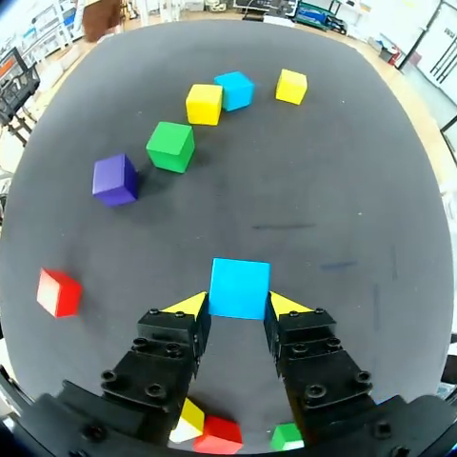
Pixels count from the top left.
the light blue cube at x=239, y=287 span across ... 3 centimetres
